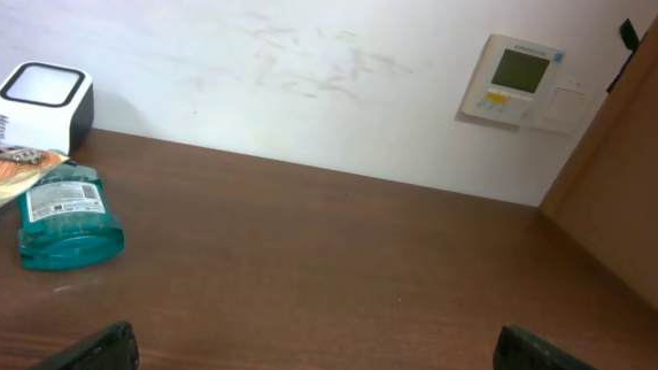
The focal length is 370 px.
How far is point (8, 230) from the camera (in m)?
0.343
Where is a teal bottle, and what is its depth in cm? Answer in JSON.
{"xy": [71, 233], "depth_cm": 30.9}
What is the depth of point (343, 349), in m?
0.314
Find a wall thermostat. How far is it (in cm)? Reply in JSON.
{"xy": [516, 97], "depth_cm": 62.0}
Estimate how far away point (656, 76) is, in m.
0.565
